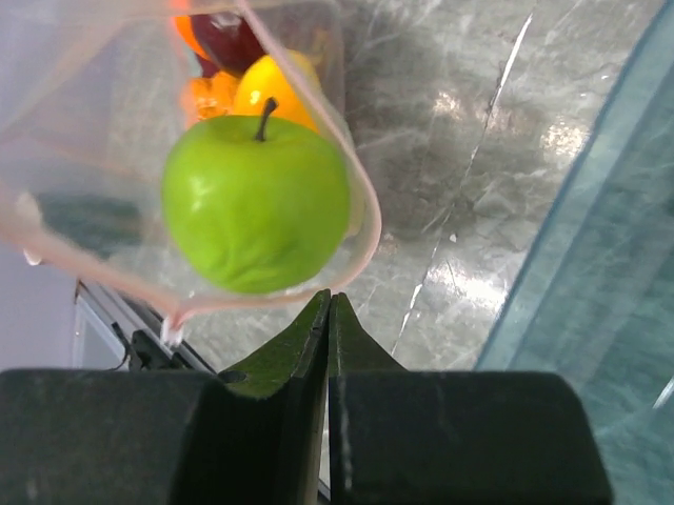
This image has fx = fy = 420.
1. Tell me how far into the scene the spot at pixel (62, 308) sits, measured from the camera.
(A) 46.9 centimetres (B) 32.8 centimetres (C) 22.9 centimetres (D) 67.0 centimetres
D
2. Of the spot at pixel (54, 337) and the spot at pixel (18, 120), which sits deeper in the scene?
(A) the spot at pixel (54, 337) (B) the spot at pixel (18, 120)
A
3. Is the spot at pixel (276, 440) or is the spot at pixel (240, 118) the farther one from the camera?
(A) the spot at pixel (276, 440) (B) the spot at pixel (240, 118)
B
4. Is the spot at pixel (92, 401) nearer to the camera than the spot at pixel (283, 441), or the other way round?
(A) the spot at pixel (283, 441) (B) the spot at pixel (92, 401)
B
5. how far is the spot at pixel (276, 440) from the spot at pixel (18, 120) in real life
(A) 63.3 centimetres (B) 33.8 centimetres (C) 118.6 centimetres
A
